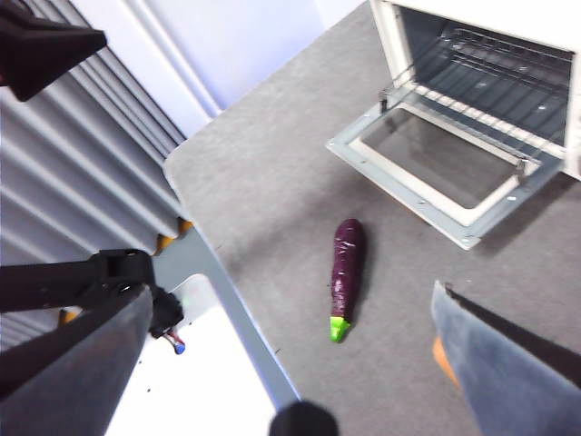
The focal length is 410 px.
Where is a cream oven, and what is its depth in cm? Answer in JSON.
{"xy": [480, 136], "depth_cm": 55.5}
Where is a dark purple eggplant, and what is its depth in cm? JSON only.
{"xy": [346, 269], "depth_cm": 52.7}
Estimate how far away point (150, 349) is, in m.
0.62
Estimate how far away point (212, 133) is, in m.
0.88
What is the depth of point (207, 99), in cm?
154.3
